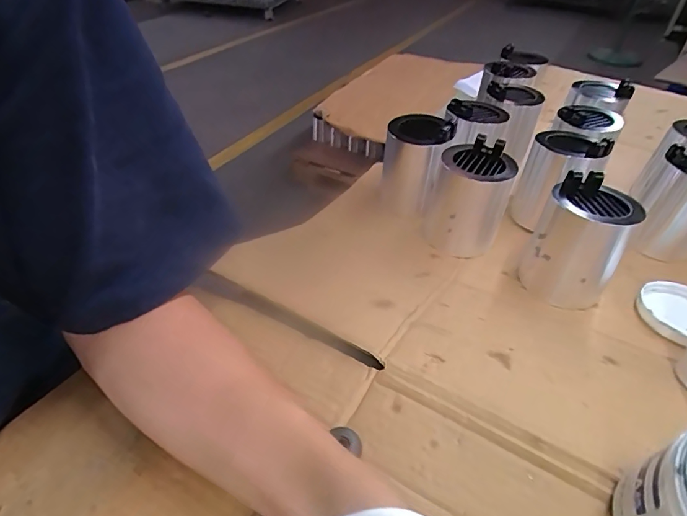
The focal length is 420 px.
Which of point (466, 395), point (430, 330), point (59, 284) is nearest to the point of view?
point (59, 284)

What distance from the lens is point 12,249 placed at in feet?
0.748

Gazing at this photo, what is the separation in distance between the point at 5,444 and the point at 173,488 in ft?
0.415

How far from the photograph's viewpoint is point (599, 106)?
0.636 meters

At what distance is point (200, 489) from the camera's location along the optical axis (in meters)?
0.259

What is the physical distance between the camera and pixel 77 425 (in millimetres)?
294

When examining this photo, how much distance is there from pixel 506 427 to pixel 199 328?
215mm

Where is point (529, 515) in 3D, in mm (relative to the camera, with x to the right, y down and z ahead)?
(112, 155, 255)

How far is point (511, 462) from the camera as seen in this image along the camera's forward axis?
0.273 meters

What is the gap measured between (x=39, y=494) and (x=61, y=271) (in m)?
0.143

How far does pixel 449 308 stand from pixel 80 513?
0.327 metres

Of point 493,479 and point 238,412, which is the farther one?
point 493,479

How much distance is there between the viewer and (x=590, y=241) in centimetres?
41.2

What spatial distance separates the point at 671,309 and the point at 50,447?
61.1cm

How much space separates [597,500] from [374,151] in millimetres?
1758

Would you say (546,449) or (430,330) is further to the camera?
(430,330)

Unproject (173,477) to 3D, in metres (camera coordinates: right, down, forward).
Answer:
(-0.107, 0.138, 0.266)

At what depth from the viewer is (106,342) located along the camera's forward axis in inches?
10.55

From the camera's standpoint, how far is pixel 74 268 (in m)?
0.240

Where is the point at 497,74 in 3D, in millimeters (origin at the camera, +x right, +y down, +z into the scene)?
(260, -311, 715)

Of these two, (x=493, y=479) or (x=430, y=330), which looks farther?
(x=430, y=330)

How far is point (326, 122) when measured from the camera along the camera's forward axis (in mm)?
1950

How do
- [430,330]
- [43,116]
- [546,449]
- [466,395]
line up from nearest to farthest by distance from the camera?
[43,116] → [546,449] → [466,395] → [430,330]
